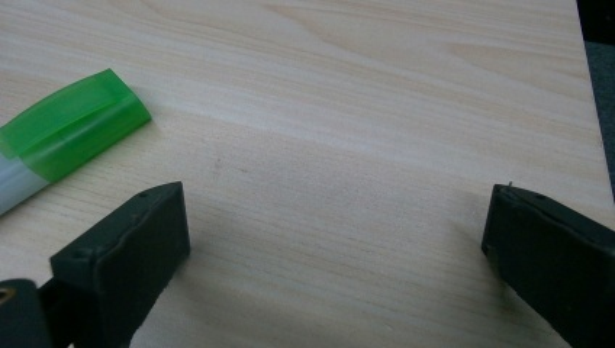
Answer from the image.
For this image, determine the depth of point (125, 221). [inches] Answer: 2.5 inches
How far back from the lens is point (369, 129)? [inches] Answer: 4.7 inches
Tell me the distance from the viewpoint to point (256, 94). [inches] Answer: 5.0 inches
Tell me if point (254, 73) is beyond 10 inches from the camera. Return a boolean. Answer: false
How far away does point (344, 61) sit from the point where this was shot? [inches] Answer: 5.4 inches
